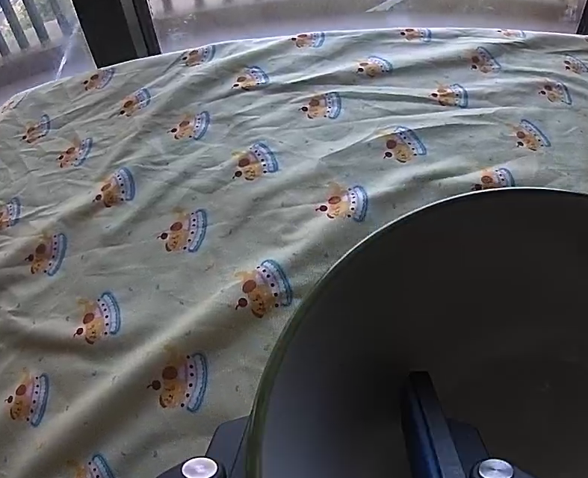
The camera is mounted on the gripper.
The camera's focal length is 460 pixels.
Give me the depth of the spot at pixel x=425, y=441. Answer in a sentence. The picture puts the spot at pixel x=425, y=441 at a depth of 8.5 cm.
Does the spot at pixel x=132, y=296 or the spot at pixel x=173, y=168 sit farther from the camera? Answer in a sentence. Between the spot at pixel x=173, y=168 and the spot at pixel x=132, y=296, the one that lies farther from the camera is the spot at pixel x=173, y=168.
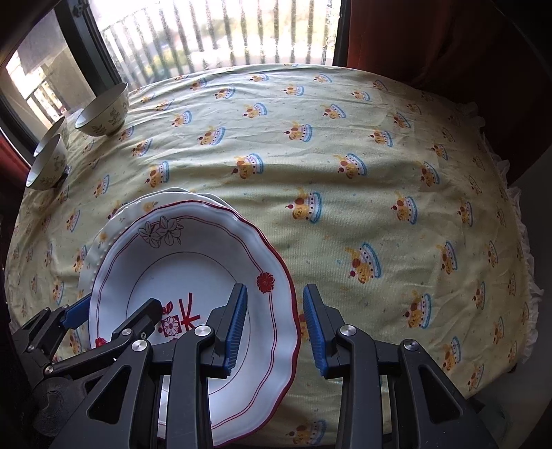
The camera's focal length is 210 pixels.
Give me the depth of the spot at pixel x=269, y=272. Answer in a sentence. The picture puts the spot at pixel x=269, y=272 at a depth of 12.3 cm.
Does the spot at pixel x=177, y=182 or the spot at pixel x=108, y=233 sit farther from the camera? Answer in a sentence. Between the spot at pixel x=108, y=233 and the spot at pixel x=177, y=182, the one that lies farther from the camera is the spot at pixel x=177, y=182.
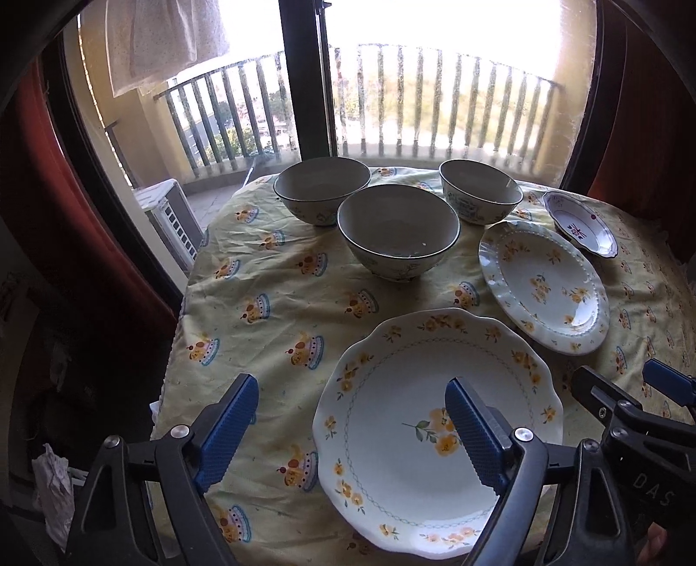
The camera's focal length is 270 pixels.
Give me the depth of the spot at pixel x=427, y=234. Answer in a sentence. The picture puts the spot at pixel x=427, y=234 at a depth of 28.5 cm.
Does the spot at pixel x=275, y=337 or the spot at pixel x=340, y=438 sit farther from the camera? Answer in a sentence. Between the spot at pixel x=340, y=438 and the spot at pixel x=275, y=337, the one that lies farther from the camera is the spot at pixel x=275, y=337.
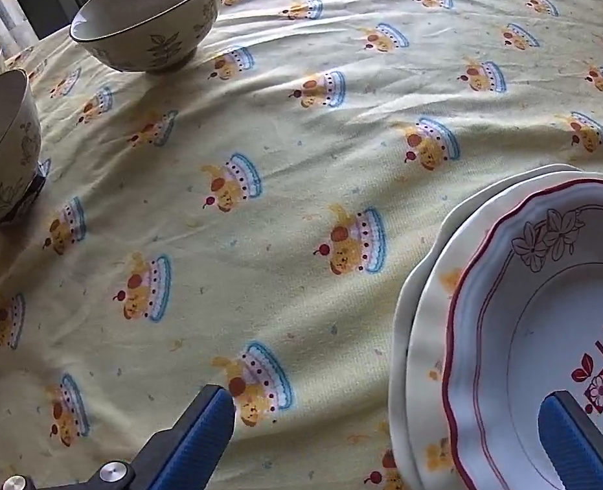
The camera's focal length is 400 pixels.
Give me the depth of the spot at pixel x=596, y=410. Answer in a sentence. The picture puts the spot at pixel x=596, y=410 at a depth of 12.6 cm.
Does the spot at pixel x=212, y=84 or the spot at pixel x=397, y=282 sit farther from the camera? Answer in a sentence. Between the spot at pixel x=397, y=282 and the spot at pixel x=212, y=84, the one that lies farther from the camera is the spot at pixel x=212, y=84.
